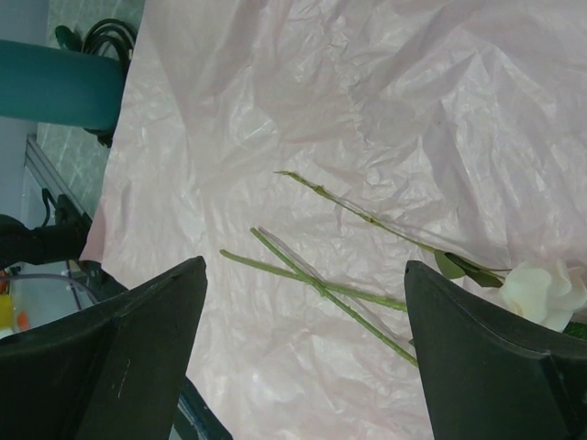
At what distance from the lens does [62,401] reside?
70 mm

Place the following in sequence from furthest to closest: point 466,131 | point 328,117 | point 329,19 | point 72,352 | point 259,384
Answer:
point 259,384
point 328,117
point 329,19
point 466,131
point 72,352

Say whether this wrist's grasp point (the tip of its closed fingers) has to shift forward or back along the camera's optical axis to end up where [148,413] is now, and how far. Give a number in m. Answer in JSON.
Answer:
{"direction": "back", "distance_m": 0.047}

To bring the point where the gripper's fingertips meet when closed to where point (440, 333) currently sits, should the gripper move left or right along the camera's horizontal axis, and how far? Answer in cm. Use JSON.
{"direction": "right", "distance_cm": 3.5}

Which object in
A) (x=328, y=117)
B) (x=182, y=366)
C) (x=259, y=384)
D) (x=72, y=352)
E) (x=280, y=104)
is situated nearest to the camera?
(x=72, y=352)

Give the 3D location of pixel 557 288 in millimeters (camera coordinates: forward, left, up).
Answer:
(202, -140, -36)

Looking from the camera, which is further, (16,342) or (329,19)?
(329,19)

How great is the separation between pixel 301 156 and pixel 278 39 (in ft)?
0.323

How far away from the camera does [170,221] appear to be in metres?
0.501

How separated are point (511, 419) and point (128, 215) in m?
0.540

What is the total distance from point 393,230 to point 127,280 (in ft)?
1.345

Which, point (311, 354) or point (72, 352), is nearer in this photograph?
point (72, 352)

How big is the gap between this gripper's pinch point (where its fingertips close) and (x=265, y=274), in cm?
26.2

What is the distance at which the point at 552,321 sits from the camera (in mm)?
205

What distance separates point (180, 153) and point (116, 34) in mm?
217

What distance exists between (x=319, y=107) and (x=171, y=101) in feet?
0.708

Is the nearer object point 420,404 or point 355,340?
point 420,404

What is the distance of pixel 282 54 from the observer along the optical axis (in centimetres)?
33.4

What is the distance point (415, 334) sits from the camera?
0.129 m

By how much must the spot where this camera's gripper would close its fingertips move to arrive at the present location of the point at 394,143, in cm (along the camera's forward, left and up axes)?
(13.9, -7.1, 7.4)

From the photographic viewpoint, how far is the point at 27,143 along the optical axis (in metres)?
0.852

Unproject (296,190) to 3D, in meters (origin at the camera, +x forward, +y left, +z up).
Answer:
(0.364, -0.003, 0.027)

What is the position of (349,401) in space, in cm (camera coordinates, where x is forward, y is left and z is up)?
(35.0, -5.0, -16.0)

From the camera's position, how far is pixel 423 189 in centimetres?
28.0

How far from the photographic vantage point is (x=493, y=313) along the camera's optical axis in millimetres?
90

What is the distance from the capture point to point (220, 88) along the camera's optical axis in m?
0.403

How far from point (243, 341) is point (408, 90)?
311 mm
